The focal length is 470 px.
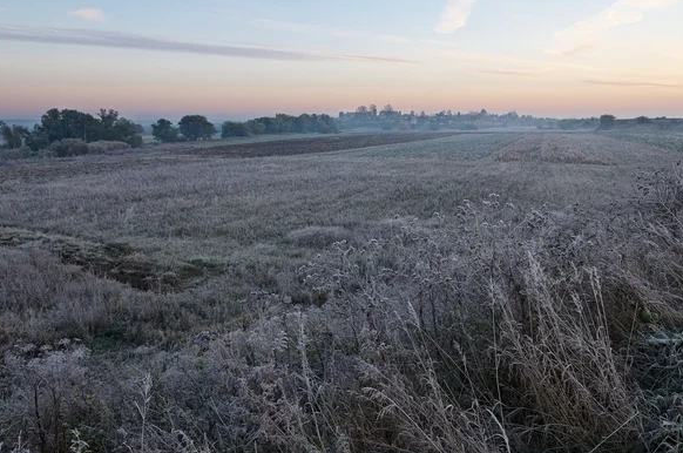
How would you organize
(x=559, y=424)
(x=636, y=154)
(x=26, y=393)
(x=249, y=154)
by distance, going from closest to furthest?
(x=559, y=424)
(x=26, y=393)
(x=636, y=154)
(x=249, y=154)

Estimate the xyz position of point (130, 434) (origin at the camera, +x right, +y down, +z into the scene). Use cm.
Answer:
(-153, 151, 342)

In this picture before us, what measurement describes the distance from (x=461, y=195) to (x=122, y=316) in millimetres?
15732

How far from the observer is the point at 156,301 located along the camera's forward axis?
830 cm

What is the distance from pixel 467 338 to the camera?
3.31 m

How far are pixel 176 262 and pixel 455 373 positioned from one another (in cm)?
934

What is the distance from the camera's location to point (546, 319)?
3.26 m

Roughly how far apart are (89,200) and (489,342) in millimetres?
22019

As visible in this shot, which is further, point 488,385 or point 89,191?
point 89,191

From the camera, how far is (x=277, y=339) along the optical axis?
318cm

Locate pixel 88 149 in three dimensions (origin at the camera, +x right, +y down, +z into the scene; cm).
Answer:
(-3272, -995, 6105)

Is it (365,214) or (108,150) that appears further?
(108,150)

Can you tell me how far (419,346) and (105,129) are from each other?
8509 cm

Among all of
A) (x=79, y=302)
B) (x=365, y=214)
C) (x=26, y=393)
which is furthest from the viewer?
(x=365, y=214)

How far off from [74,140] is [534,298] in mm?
68226

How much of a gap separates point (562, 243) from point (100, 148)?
6930cm

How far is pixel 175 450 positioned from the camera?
2.57 metres

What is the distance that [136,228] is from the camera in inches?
601

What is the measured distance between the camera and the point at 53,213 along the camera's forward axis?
59.5 feet

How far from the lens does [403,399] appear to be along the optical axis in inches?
105

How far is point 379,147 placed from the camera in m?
64.6

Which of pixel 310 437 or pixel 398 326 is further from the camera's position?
pixel 398 326

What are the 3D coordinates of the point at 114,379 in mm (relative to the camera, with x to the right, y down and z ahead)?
(-2343, 1581, 4868)
